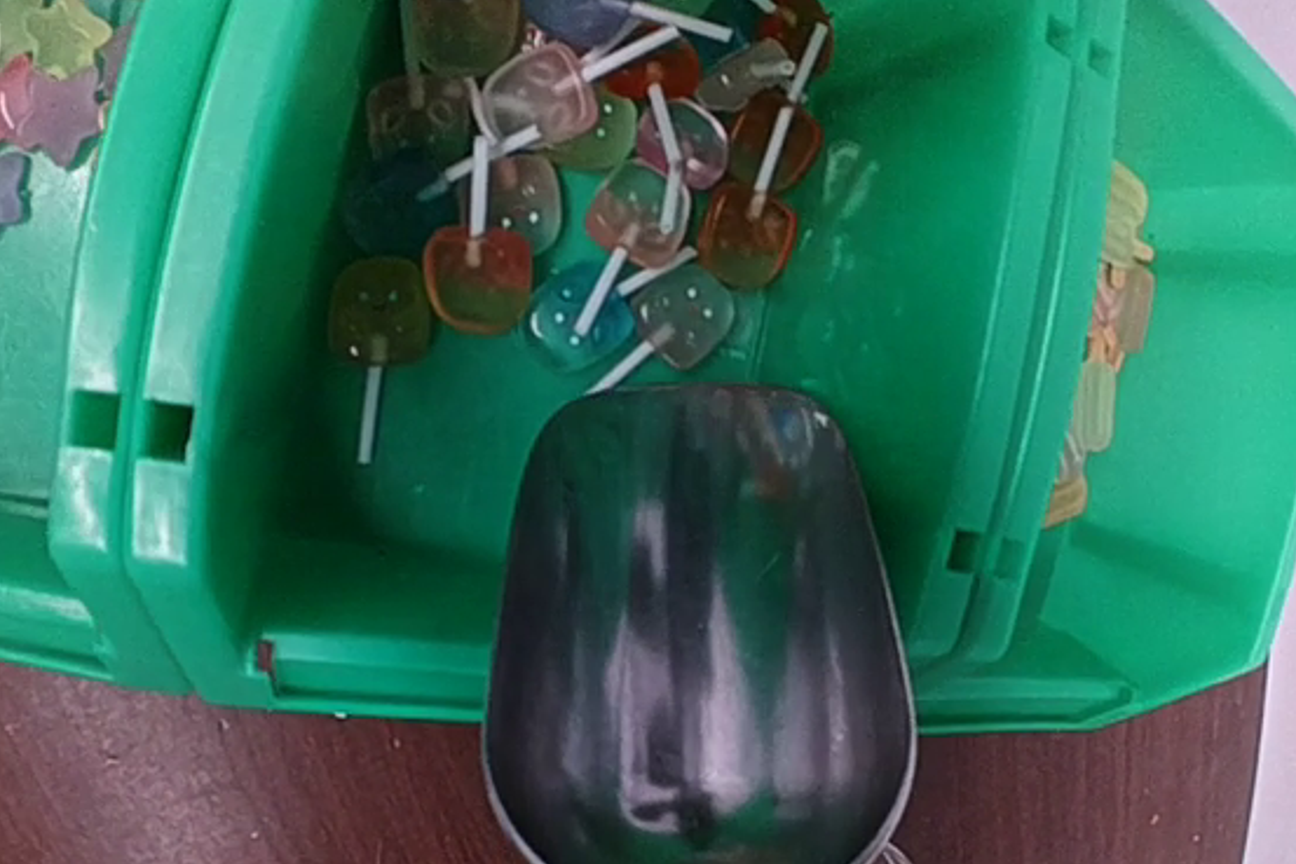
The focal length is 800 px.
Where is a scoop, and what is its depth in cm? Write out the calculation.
Pixel: (697, 743)
Edge pixels: (489, 717), (910, 769)
Apparent size = sqrt((910 - 489)**2 + (769 - 717)**2) = 424 px
Physical size ~ 5.8 cm
Distance = focal length * physical size / apparent size = 800 * 5.8 / 424 = 10.9 cm
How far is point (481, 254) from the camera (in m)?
0.146
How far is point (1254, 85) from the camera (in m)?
0.126
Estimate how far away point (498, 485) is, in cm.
16.6
